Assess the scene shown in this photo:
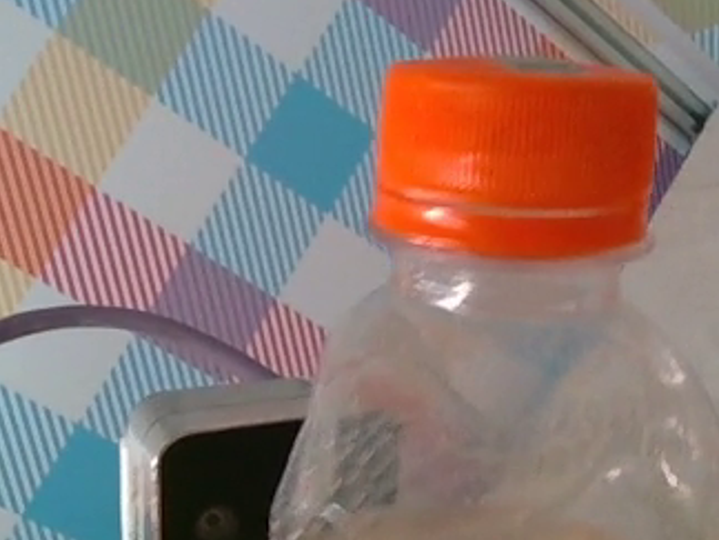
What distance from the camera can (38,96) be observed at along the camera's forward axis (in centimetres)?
71.1

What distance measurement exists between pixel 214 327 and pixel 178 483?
59.5 centimetres

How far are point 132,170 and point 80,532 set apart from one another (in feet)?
0.989

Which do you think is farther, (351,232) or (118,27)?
(351,232)

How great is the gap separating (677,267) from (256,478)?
24.69 inches

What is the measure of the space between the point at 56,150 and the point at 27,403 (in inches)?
7.97

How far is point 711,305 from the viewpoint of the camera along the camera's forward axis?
2.160 feet

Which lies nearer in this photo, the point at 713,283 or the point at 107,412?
the point at 713,283

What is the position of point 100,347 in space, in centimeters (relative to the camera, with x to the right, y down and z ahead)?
(-21.0, 6.5, 72.9)

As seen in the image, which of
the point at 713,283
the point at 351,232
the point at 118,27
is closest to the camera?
the point at 713,283

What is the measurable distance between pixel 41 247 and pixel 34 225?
0.018 metres

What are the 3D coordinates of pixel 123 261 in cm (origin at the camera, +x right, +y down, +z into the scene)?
(-19.2, -0.6, 73.2)

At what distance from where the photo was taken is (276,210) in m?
0.769

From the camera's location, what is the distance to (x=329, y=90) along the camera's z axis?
77.9cm

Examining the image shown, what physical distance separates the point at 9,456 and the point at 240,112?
338 millimetres

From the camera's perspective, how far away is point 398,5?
2.608ft

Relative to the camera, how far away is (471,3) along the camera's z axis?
81.6cm

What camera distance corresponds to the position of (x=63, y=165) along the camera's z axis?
0.717m

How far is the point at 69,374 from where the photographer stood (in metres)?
0.722

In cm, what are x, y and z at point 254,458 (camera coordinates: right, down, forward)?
(-2.1, 3.7, 17.1)

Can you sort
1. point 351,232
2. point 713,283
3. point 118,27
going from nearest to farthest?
point 713,283 → point 118,27 → point 351,232

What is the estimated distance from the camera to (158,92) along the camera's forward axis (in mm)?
737
